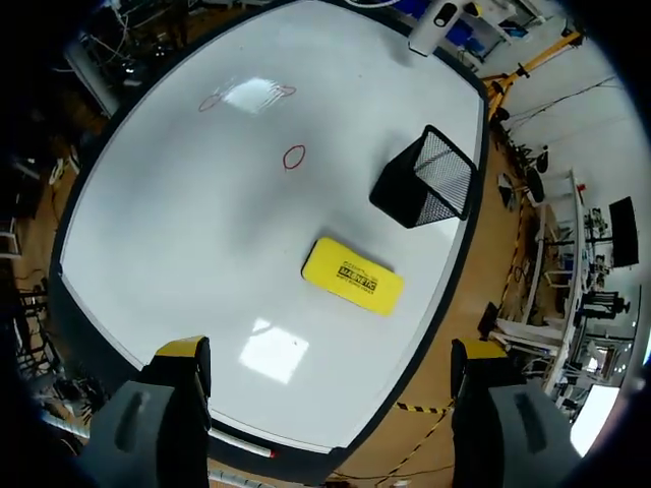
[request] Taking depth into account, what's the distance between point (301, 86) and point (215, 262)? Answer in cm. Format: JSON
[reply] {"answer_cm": 27.2}
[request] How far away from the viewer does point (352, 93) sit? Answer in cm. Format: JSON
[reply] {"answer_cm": 26.8}
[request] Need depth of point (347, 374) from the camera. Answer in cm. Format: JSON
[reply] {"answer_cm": 24.0}
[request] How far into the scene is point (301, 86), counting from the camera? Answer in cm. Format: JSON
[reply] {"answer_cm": 25.0}
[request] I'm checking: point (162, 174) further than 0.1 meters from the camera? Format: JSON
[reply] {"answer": true}
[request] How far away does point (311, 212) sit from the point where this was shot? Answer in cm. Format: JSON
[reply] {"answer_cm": 24.2}
